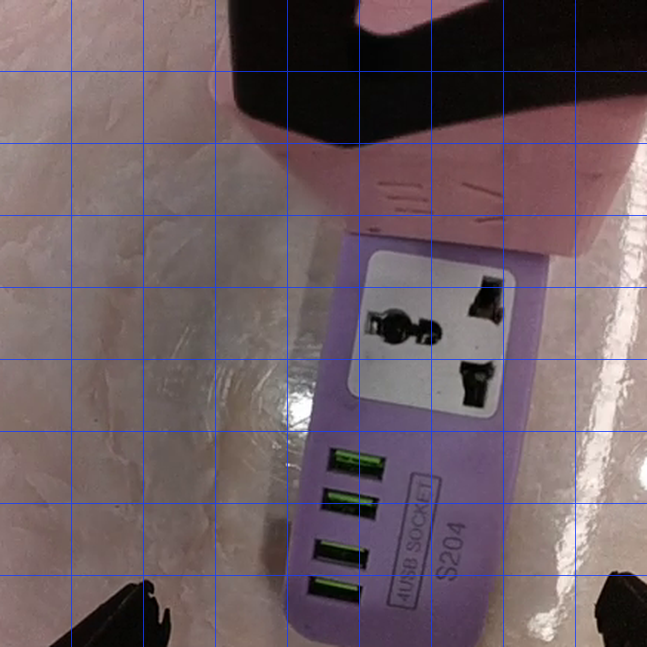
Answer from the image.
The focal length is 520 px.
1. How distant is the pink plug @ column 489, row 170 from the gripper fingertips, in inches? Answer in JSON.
{"result_in": 3.3}
